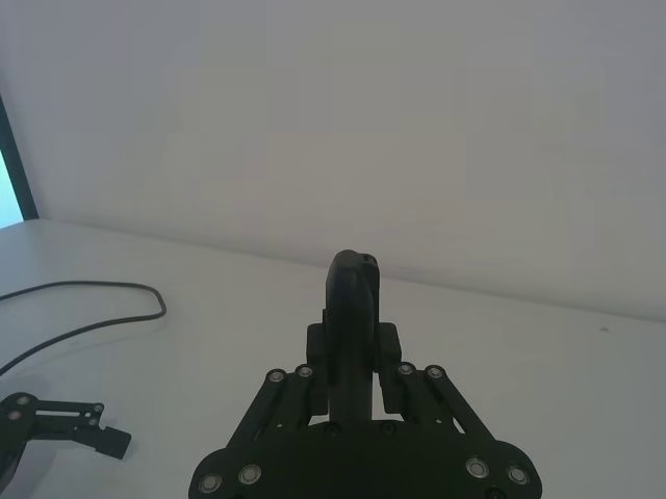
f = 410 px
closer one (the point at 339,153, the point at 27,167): the point at 339,153
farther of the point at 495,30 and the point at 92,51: the point at 92,51
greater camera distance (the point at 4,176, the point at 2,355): the point at 4,176
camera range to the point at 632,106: 39.1 cm
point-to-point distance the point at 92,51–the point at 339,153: 36.8 cm
